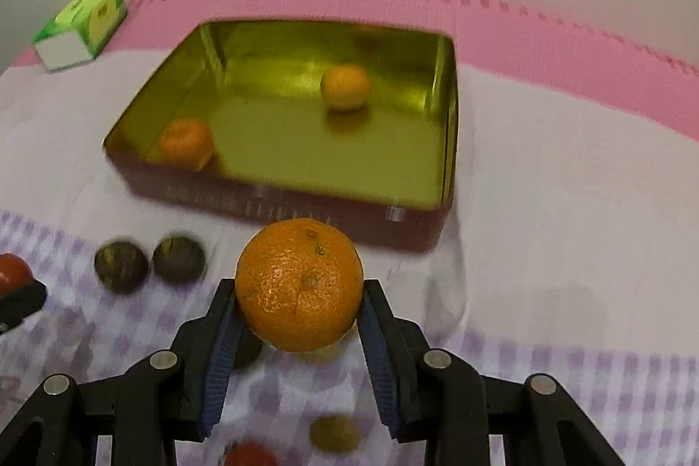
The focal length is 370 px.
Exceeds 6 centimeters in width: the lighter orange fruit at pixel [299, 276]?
Nope

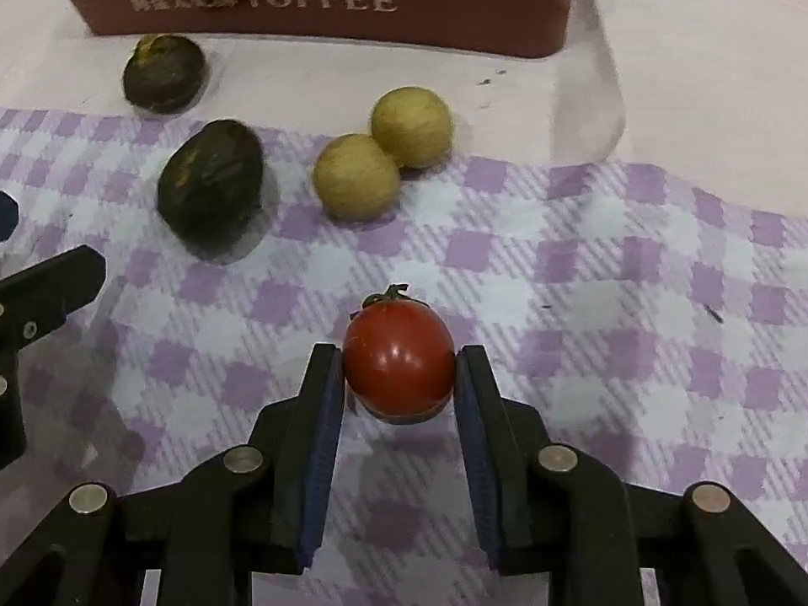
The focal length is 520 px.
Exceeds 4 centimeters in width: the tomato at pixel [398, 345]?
Nope

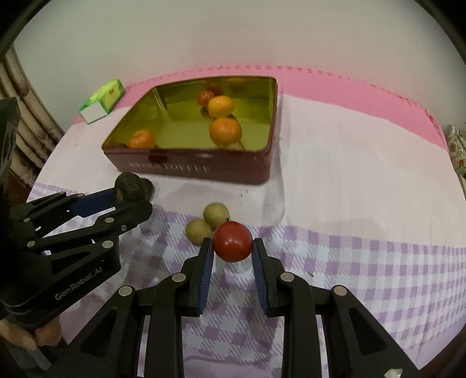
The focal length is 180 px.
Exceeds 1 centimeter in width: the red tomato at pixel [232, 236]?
Yep

